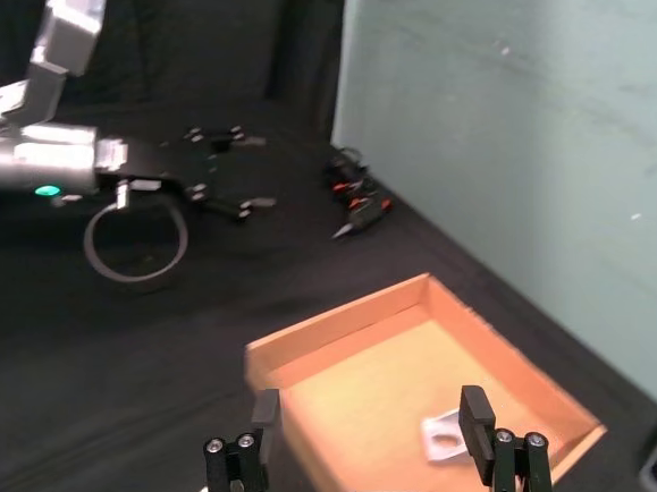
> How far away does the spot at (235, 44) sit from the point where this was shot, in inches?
It's roughly 34.7 in from the lens.
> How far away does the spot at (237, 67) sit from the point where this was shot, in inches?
It's roughly 35.6 in from the lens.
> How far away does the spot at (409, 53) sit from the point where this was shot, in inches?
It's roughly 37.0 in from the lens.
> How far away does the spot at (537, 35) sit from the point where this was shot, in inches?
It's roughly 27.6 in from the lens.
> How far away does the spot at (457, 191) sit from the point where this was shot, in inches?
It's roughly 36.0 in from the lens.
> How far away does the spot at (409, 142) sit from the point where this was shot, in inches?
It's roughly 39.4 in from the lens.
